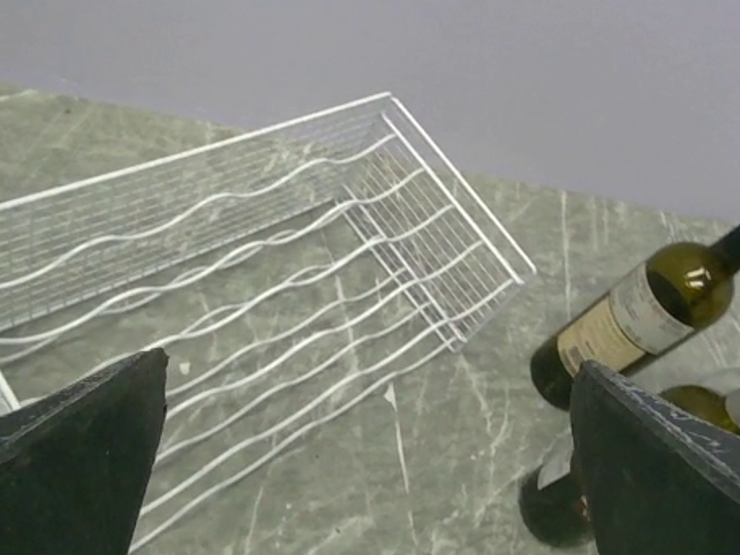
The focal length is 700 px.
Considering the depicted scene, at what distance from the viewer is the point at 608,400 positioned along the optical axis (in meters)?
0.125

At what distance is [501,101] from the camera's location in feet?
2.407

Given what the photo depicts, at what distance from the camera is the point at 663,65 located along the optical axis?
2.337ft

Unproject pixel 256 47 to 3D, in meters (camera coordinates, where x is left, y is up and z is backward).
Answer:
(0.104, 0.211, -0.648)

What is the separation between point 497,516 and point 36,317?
40.4 centimetres

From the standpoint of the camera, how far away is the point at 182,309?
585mm

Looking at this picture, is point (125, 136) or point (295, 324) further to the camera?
point (125, 136)

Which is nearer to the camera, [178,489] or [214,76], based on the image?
[178,489]

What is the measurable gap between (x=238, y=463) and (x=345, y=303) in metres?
0.183

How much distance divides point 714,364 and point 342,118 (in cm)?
53.3

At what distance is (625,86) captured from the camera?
0.733 metres

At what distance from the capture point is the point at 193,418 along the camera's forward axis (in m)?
0.538

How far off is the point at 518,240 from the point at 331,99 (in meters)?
0.261

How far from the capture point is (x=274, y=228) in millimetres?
666

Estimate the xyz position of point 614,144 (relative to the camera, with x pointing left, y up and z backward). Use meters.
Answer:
(-0.285, 0.155, -0.807)

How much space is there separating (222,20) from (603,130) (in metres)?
0.433

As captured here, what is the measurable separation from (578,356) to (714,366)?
0.280 metres

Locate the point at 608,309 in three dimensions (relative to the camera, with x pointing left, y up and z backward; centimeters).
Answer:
(-20.4, -2.8, -59.1)

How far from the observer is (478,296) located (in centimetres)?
71.5

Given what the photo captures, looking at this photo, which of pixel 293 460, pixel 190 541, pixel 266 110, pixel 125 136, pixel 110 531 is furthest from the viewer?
pixel 266 110

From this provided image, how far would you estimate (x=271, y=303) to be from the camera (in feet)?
2.037

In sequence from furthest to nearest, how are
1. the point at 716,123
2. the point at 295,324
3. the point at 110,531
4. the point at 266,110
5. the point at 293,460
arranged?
1. the point at 716,123
2. the point at 266,110
3. the point at 295,324
4. the point at 293,460
5. the point at 110,531

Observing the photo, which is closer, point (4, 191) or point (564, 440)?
point (4, 191)
